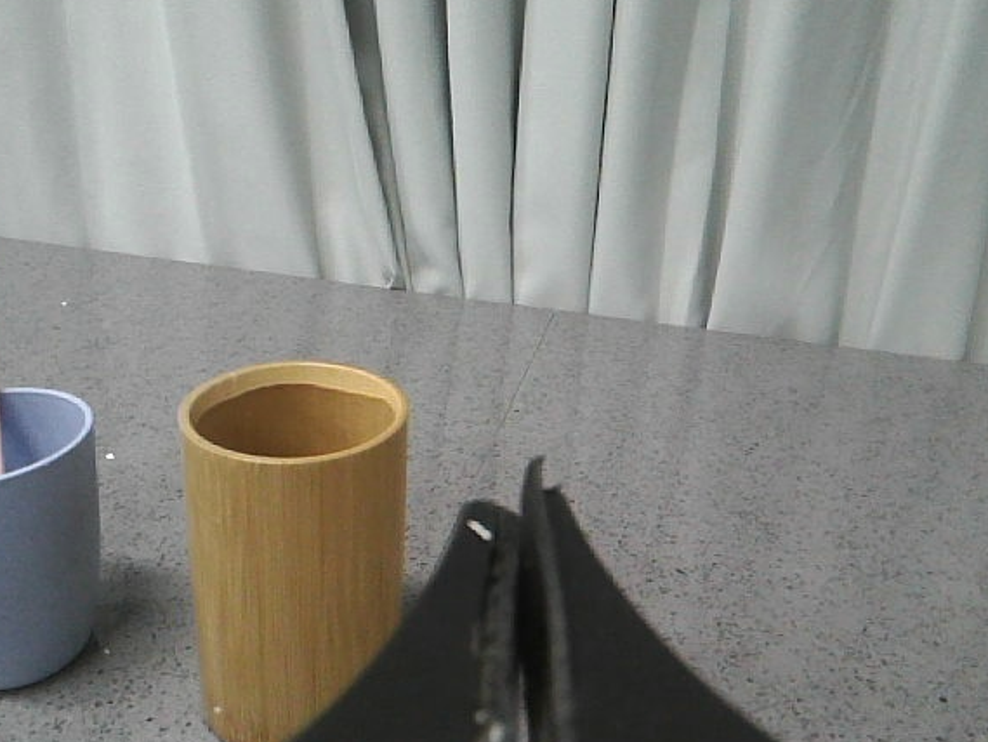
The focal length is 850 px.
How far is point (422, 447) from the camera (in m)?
0.552
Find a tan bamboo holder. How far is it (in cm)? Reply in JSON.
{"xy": [294, 443], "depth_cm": 36.0}
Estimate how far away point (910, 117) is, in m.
0.691
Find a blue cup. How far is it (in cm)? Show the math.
Position in the image: (25, 523)
Opposite edges: (24, 388), (24, 685)
Apparent size = 685 - 388 = 297 px
Real size ≈ 12.1 cm
Distance from the camera = focal length × real size / apparent size = 850 × 12.1 / 297 = 34.6 cm
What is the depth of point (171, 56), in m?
0.789
